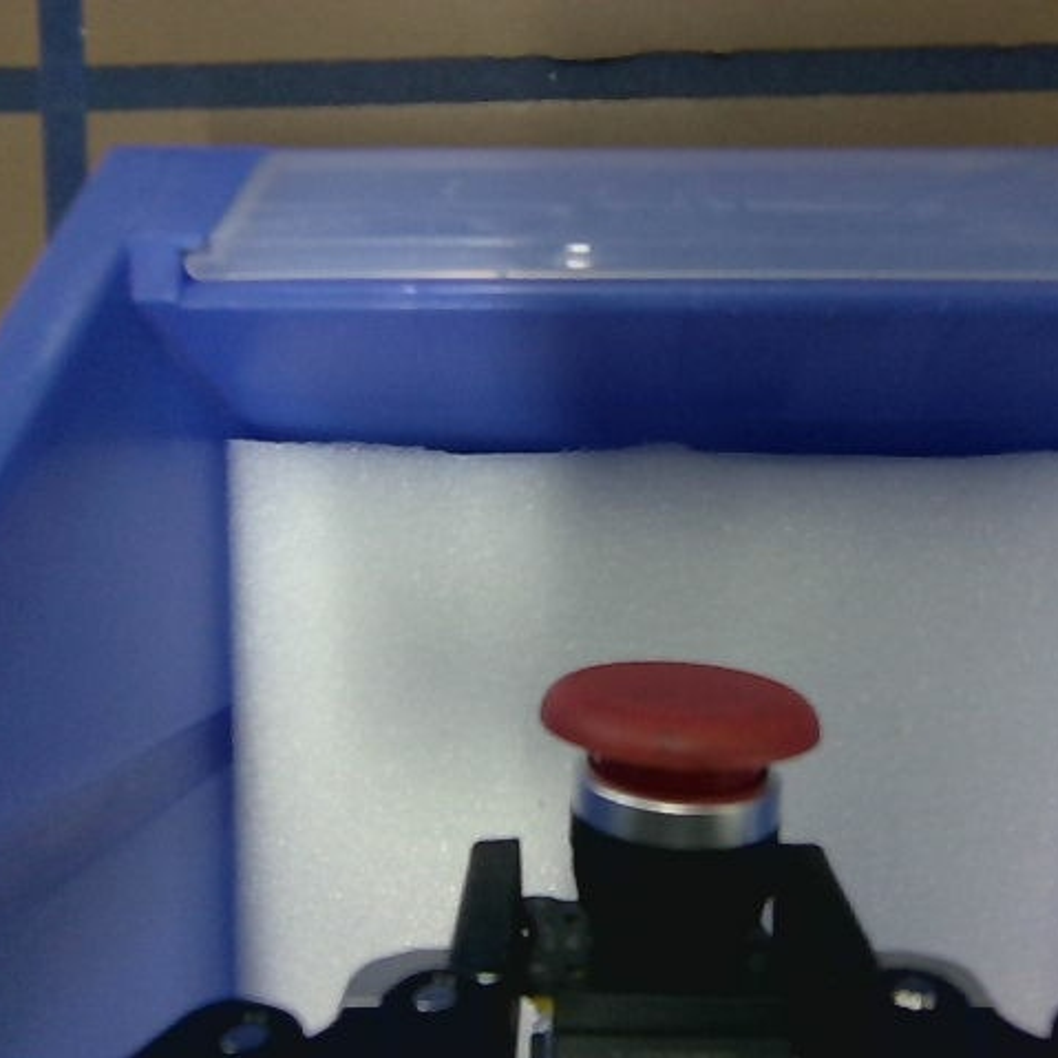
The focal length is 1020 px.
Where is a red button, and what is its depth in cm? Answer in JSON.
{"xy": [672, 729], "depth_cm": 12.7}
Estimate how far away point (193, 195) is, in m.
0.17
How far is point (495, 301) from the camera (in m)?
0.16
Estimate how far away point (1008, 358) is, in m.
0.17
